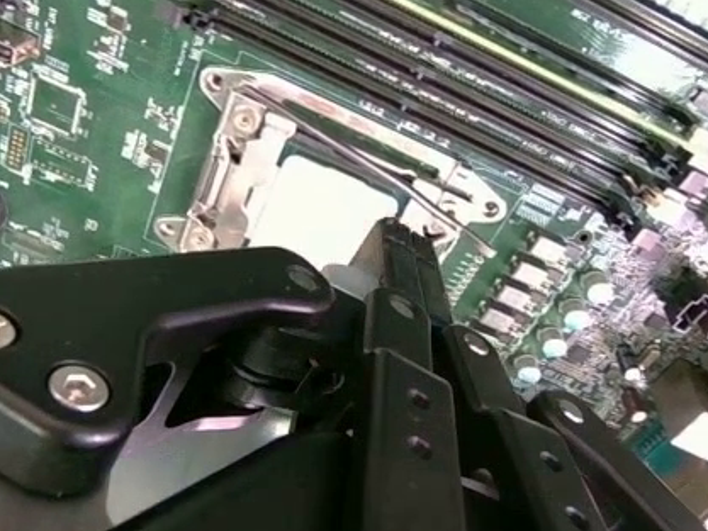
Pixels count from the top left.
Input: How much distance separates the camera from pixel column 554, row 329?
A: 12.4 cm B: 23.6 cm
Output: B
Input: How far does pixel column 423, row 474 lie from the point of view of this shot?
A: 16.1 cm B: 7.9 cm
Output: B
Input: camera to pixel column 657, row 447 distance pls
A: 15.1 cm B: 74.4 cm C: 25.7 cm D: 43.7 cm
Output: C
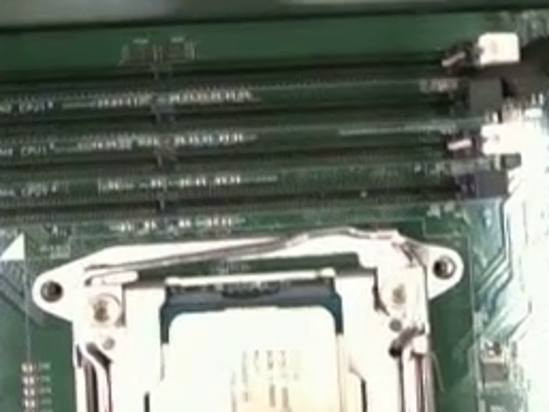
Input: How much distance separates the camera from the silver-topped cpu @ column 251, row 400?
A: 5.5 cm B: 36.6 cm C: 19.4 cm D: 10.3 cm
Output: C
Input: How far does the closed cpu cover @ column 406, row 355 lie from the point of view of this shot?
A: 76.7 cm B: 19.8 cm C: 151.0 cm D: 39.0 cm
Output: B
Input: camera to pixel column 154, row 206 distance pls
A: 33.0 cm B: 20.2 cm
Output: B
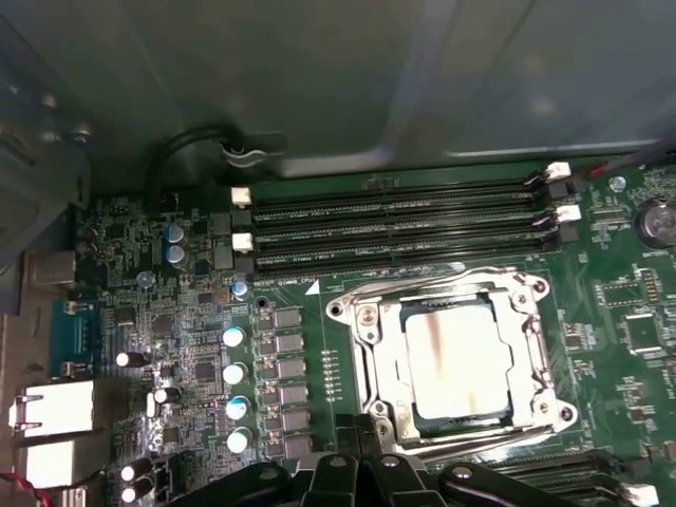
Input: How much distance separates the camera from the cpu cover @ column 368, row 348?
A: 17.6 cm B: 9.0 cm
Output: A
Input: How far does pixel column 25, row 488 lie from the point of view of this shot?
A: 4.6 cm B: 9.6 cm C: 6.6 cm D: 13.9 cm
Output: D
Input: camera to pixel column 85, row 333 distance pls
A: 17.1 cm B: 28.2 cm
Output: A
